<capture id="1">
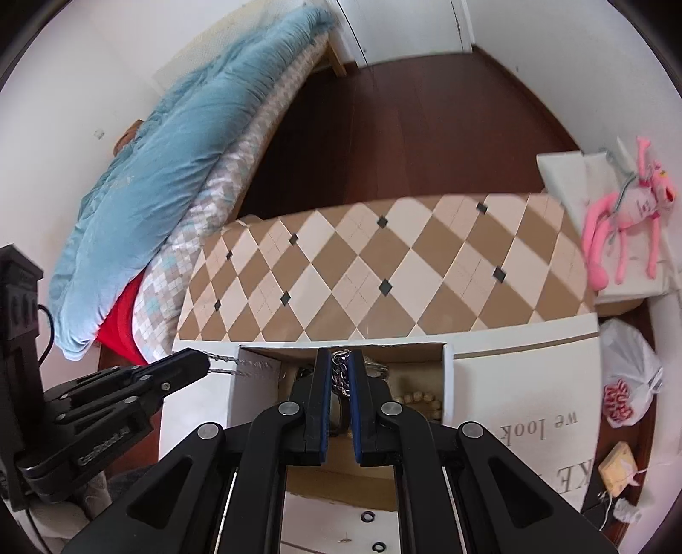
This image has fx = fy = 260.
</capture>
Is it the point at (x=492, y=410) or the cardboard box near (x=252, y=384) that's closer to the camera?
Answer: the point at (x=492, y=410)
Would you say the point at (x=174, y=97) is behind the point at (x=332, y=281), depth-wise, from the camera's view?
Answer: yep
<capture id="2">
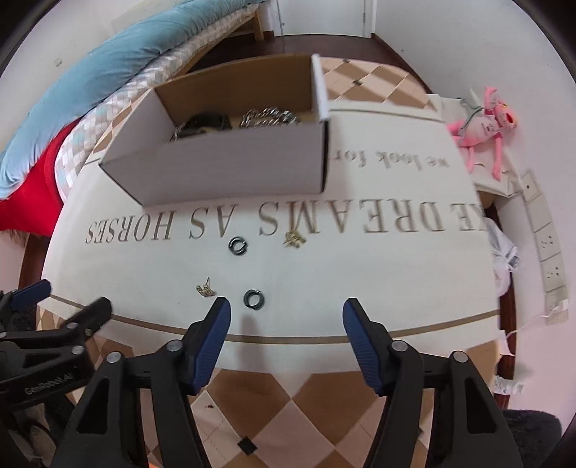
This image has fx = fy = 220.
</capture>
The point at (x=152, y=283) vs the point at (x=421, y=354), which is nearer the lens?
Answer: the point at (x=421, y=354)
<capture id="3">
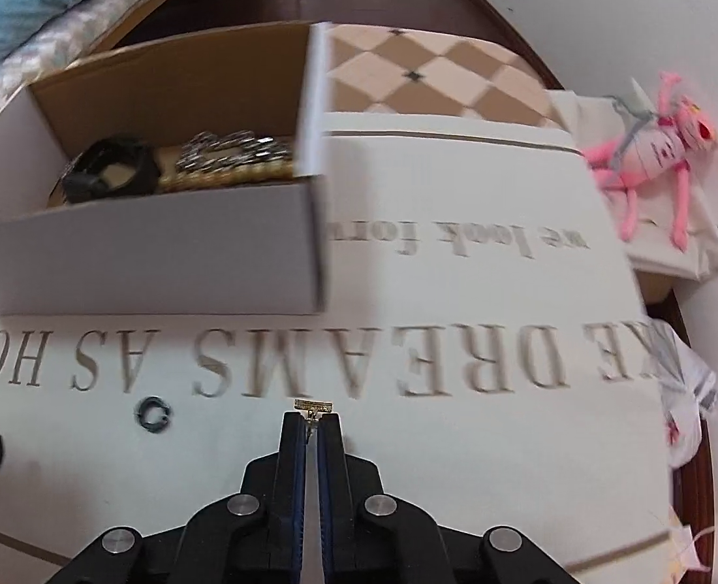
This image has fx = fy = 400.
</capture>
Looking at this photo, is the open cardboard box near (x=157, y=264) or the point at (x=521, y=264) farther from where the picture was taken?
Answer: the point at (x=521, y=264)
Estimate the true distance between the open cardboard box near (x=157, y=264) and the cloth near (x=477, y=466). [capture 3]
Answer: ~13.3 cm
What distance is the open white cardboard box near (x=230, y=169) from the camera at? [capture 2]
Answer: ~14.5 cm
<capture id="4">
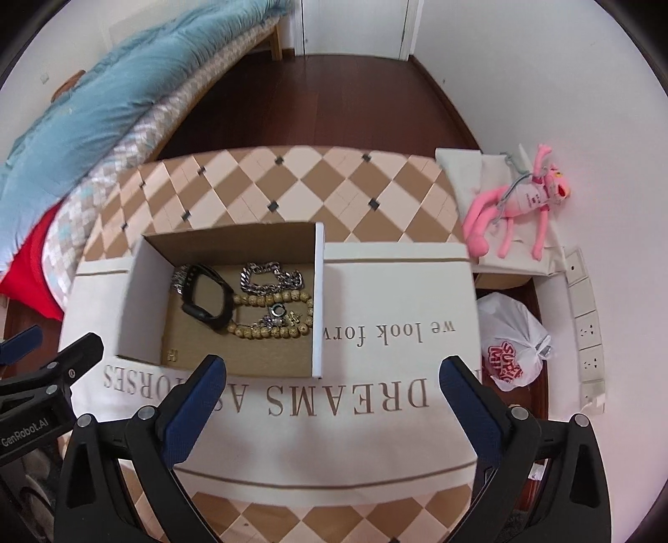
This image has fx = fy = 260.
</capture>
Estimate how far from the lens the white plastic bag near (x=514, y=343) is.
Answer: ~50.5 cm
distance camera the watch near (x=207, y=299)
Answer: ~24.7 cm
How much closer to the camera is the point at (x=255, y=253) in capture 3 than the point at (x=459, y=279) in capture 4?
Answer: 13.8 cm
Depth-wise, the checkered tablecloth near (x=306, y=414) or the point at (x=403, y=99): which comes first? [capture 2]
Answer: the checkered tablecloth near (x=306, y=414)
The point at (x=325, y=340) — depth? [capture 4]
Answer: ~23.7 cm
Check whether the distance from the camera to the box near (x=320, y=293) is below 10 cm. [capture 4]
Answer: nope
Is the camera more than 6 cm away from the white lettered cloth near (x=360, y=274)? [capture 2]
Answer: yep
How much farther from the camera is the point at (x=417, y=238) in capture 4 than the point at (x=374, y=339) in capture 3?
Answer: 12.5 cm
